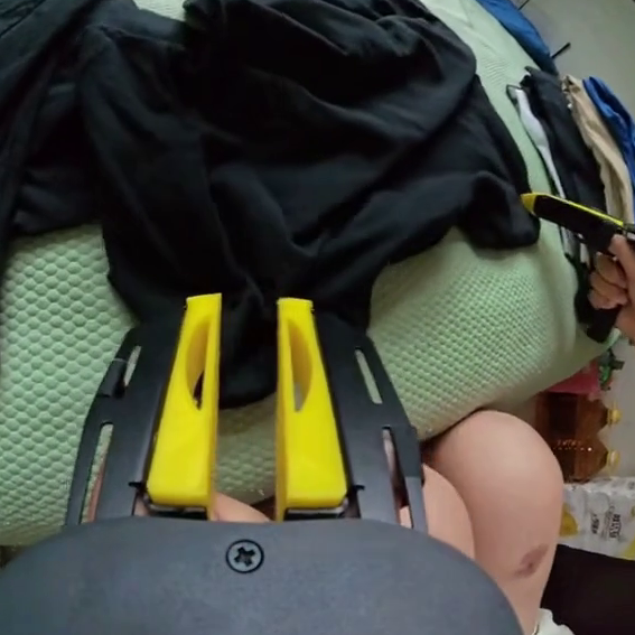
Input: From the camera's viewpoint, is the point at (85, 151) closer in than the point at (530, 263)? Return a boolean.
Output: true
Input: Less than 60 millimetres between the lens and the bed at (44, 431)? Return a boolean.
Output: false
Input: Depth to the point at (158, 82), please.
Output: 114 millimetres
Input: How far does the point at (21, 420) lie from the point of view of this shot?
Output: 95 millimetres
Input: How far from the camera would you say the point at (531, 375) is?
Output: 247 millimetres
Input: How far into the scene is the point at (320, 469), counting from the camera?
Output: 70 millimetres
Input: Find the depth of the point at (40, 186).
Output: 104 millimetres
